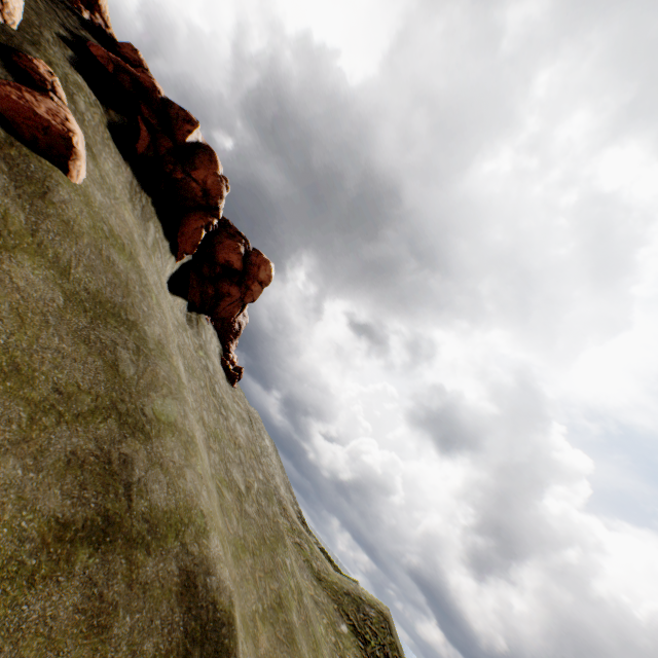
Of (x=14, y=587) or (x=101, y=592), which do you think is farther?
(x=101, y=592)

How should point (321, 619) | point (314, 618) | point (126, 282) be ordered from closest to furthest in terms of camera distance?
point (126, 282) → point (314, 618) → point (321, 619)

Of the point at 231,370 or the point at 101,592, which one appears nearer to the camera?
the point at 101,592

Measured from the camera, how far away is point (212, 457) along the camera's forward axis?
18625mm

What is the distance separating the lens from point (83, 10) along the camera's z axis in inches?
792

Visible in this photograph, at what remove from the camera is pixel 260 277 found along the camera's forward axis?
31484 millimetres

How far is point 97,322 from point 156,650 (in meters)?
9.05

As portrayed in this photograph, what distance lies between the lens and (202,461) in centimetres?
1495

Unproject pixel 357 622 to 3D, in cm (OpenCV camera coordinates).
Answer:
(288, 2989, 3350)

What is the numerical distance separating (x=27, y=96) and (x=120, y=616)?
14625 mm

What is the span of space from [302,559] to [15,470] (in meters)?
37.1

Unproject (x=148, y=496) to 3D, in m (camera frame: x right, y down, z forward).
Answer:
(-5.36, 4.96, 9.77)

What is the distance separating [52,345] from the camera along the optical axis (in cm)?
870

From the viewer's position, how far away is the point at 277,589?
62.8 feet

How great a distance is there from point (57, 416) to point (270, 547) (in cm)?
1797

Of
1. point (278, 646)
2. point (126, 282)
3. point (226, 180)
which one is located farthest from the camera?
point (226, 180)

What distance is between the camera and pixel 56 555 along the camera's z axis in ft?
22.8

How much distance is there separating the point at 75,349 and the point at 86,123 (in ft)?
34.3

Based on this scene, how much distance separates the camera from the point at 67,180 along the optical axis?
1063cm

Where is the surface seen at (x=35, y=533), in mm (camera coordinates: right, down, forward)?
(-6036, 4197, 6766)

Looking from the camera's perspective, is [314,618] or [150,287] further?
[314,618]

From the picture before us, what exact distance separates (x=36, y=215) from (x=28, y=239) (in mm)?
885

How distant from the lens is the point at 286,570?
22078 millimetres
